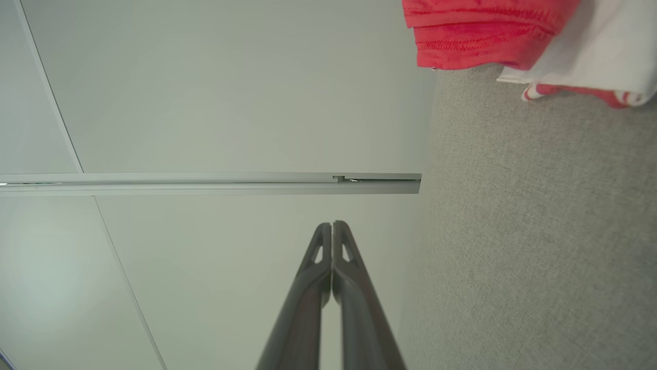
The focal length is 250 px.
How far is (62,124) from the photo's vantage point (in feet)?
2.26

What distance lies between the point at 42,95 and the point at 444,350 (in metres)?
1.07

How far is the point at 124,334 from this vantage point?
3.396ft

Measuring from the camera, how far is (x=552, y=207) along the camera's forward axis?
0.493ft

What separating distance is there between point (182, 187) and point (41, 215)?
51.6cm

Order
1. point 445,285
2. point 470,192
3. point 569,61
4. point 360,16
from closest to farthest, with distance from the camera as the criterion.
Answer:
point 569,61, point 470,192, point 445,285, point 360,16

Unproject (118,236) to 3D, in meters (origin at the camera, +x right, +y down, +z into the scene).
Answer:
(-0.697, 0.115, 0.848)

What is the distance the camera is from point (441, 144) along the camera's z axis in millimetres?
321

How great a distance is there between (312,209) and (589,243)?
69.3cm

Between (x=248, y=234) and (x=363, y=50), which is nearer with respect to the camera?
(x=363, y=50)

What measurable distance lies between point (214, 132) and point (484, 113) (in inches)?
26.07

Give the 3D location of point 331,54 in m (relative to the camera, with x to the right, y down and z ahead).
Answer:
(0.017, -0.361, 0.617)

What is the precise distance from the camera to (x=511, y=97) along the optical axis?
189 millimetres

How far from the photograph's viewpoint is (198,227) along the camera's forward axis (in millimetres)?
825

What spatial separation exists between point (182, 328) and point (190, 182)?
0.65 metres

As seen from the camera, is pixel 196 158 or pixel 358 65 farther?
pixel 196 158

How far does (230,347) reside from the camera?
3.485 ft

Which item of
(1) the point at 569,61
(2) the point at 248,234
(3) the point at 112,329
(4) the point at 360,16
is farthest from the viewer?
(3) the point at 112,329

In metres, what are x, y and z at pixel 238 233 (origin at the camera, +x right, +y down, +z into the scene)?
(-0.281, 0.098, 0.830)

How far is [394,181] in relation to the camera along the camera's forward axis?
768 millimetres

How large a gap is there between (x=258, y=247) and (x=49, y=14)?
0.81 meters

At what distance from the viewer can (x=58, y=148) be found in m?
0.71

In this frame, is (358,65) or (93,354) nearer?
(358,65)
